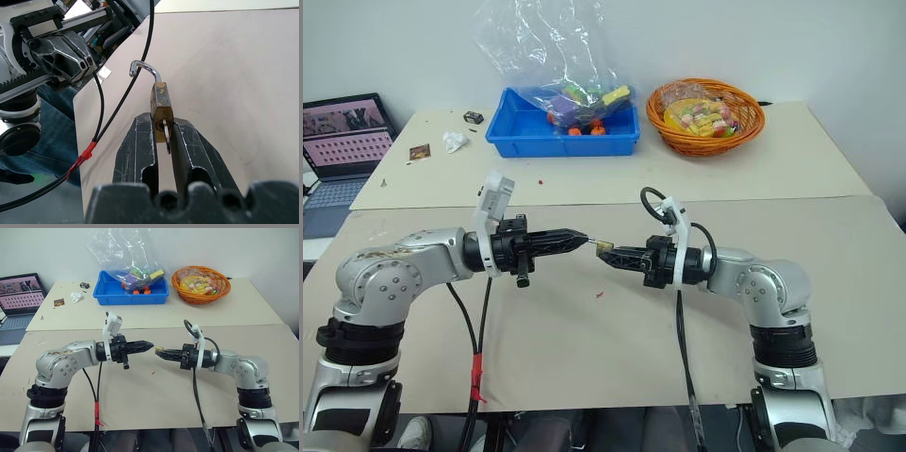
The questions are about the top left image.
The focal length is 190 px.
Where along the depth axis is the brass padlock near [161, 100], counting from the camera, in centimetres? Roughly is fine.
Its depth is about 9 cm.
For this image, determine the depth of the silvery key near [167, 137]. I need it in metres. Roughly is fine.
Approximately 0.09 m.
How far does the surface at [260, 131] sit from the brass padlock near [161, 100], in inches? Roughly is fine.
My estimate is 5 in.
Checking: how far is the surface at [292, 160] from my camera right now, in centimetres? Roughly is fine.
Depth: 15 cm.
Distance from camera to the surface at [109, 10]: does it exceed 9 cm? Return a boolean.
True
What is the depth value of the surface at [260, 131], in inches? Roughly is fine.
I'd estimate 7 in.
